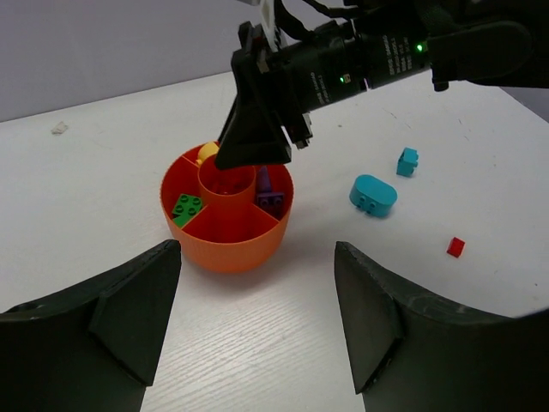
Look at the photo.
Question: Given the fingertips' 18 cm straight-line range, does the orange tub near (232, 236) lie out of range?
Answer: yes

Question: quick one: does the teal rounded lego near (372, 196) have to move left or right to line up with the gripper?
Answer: left

